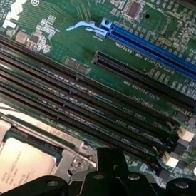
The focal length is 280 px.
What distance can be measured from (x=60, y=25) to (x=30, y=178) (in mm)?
108

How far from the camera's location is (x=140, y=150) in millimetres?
203

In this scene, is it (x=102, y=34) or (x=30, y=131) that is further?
(x=30, y=131)

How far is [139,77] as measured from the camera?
182mm

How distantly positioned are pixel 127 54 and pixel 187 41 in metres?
0.040

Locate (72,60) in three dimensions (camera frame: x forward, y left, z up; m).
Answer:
(0.188, 0.017, 0.025)

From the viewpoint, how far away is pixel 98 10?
7.13 inches

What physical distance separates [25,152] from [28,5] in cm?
10.0

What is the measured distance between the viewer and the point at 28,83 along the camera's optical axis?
187mm

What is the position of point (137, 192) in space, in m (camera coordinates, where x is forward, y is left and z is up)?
(0.099, -0.013, -0.032)

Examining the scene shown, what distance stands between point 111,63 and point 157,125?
2.22 inches

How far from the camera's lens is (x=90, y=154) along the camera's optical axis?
20.1 cm

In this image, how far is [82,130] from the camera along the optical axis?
19.6cm

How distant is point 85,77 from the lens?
0.190 meters

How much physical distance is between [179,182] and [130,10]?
11.5 centimetres

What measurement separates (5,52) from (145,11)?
0.315 ft

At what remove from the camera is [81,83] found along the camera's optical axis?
0.617 ft

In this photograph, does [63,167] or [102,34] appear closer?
[102,34]

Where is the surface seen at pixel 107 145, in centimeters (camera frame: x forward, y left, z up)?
(19.9, -0.6, -3.3)

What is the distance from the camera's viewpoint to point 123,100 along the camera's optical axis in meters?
0.192
